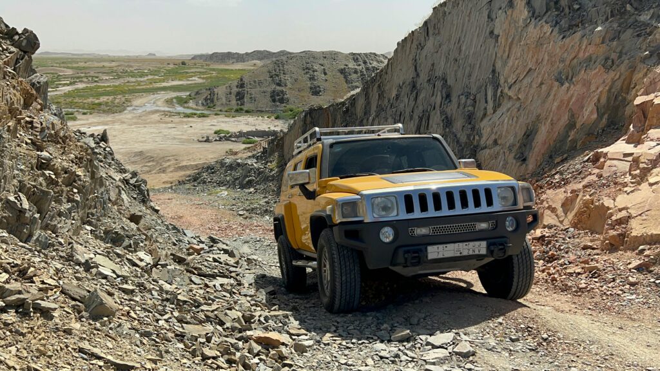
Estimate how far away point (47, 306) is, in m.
5.00
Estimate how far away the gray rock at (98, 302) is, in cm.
551.2
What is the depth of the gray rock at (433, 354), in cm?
565.2
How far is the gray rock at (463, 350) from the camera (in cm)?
561.3
